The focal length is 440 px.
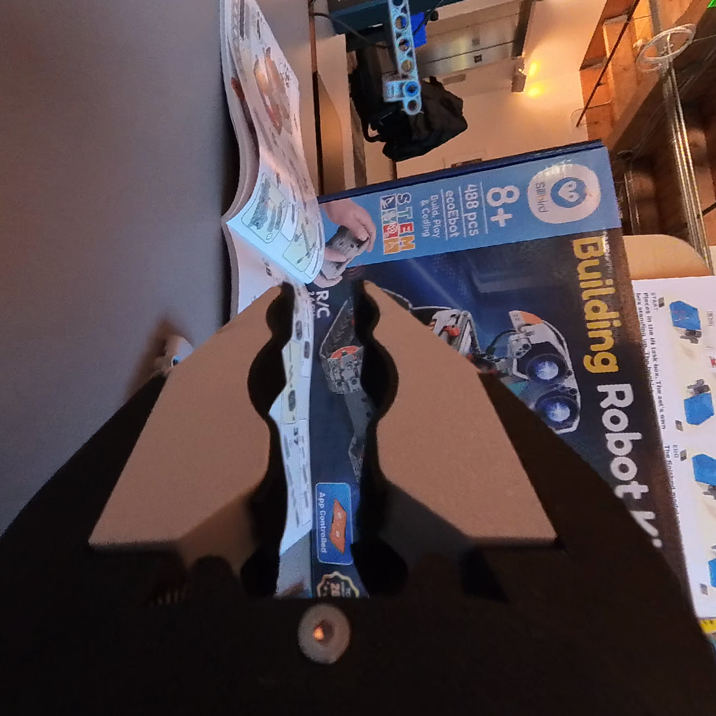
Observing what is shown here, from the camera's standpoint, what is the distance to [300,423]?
31.4cm

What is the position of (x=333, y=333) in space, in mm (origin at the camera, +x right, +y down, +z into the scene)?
(-20, -22, 335)

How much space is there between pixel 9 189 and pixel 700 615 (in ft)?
1.748

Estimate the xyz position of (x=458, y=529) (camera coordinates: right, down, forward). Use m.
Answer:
(0.014, 0.024, 0.068)

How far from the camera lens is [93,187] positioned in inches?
5.55

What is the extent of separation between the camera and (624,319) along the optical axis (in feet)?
0.939

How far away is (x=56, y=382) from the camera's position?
126mm

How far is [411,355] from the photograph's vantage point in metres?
0.102

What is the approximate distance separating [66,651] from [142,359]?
0.124 meters

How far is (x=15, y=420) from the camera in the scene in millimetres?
113

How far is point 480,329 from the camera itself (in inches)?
12.09

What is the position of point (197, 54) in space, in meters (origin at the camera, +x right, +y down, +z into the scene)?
(-0.083, -0.159, 0.211)

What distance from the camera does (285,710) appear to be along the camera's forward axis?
47mm

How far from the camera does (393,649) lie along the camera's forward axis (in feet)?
0.171
